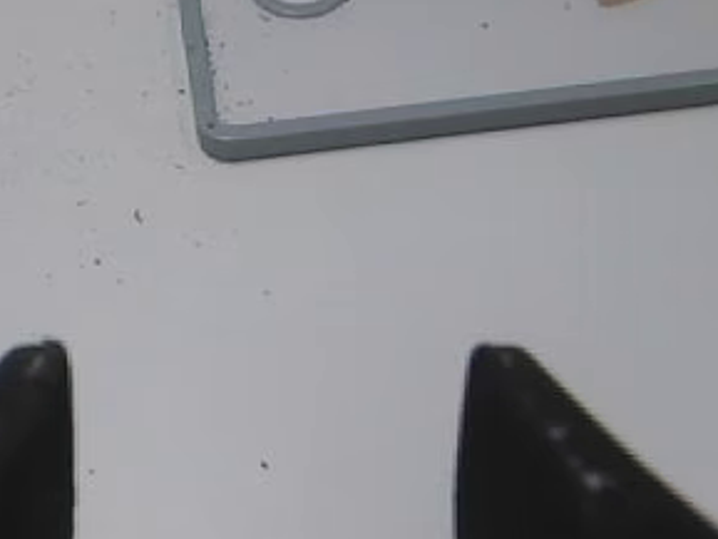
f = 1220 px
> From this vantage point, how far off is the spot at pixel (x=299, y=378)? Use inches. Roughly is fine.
about 15 in
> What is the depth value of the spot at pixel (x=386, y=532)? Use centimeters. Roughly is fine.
about 36 cm
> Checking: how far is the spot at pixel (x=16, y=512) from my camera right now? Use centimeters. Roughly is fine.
about 10 cm
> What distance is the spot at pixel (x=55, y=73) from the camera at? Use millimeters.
about 439 mm
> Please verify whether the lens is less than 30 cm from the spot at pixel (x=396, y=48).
no
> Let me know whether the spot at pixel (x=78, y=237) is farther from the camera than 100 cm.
no
